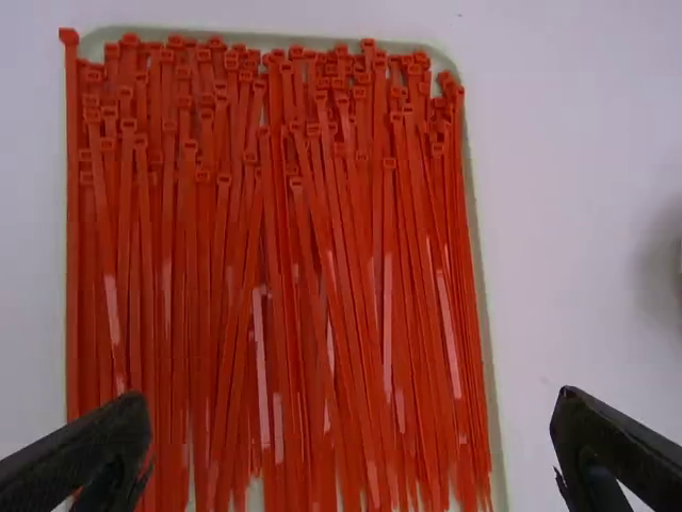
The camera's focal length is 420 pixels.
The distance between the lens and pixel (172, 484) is 24 cm.
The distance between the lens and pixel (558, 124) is 33 cm.
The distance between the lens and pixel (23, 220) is 24 cm.
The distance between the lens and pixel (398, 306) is 28 cm.
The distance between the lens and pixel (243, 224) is 26 cm.
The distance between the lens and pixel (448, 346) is 28 cm.
